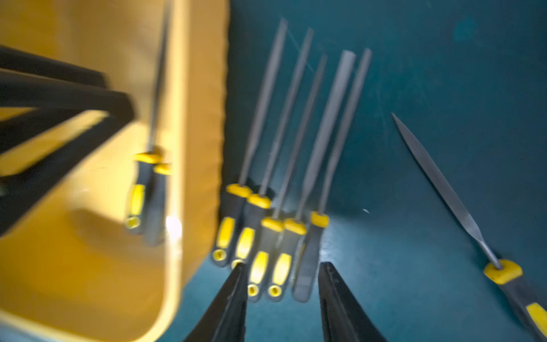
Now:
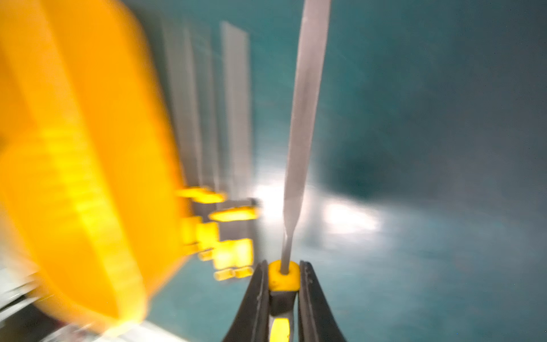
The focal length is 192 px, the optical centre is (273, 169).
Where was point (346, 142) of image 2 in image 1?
[404, 181]
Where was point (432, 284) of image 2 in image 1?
[445, 320]
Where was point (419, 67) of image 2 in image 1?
[474, 139]
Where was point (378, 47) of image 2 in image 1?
[449, 114]
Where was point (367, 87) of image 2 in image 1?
[432, 141]
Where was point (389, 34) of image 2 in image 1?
[458, 106]
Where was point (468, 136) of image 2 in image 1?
[496, 201]
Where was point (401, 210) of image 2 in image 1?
[435, 251]
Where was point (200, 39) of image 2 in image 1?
[290, 44]
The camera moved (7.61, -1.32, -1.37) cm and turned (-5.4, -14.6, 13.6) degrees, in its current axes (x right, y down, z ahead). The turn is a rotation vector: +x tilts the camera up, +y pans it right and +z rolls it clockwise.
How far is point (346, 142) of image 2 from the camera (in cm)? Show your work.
Same point in image 1: (404, 181)
Lens distortion: small
Without the rotation = (404, 181) rotated by (5.4, 14.6, -13.6) degrees = (491, 117)
Parallax in x = 491 - 346 = 145 px
Pixels from centre = 491 - 273 = 218 px
Depth = (focal length * move right - pixels from centre * move ahead) / parallax = (192 * 7.61 - 218 * (-1.37)) / 145 = (1461.12 - (-298.66)) / 145 = 1759.78 / 145 = 12.1 cm
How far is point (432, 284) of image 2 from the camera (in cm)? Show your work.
Same point in image 1: (445, 320)
Lens distortion: small, but non-square pixels can throw off triangulation
Depth by eye ≈ 12.3 cm
